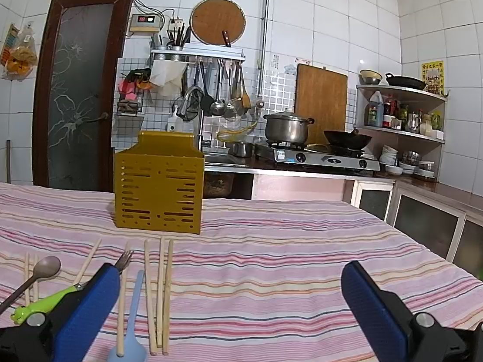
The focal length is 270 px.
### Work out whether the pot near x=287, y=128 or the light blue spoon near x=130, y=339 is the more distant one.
the pot

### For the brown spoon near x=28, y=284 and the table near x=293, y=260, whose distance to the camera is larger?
the table

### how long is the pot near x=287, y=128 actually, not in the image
about 9.4 inches

